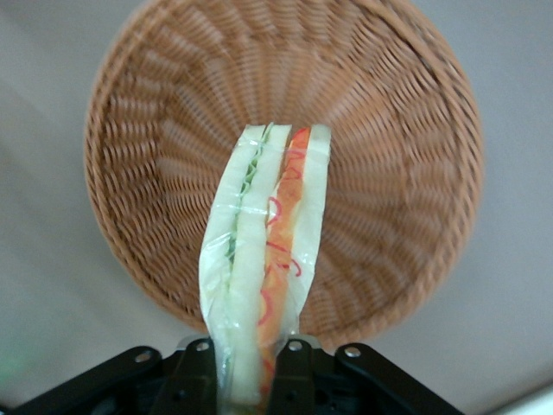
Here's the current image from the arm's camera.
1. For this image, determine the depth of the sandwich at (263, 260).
Looks like 5.2 in.
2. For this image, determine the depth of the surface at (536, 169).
Looks like 10.2 in.
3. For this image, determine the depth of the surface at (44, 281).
Looks like 15.2 in.
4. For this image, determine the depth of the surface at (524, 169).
Looks like 10.3 in.
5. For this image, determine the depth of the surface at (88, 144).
Looks like 10.2 in.
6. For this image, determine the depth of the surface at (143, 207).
Looks like 11.7 in.
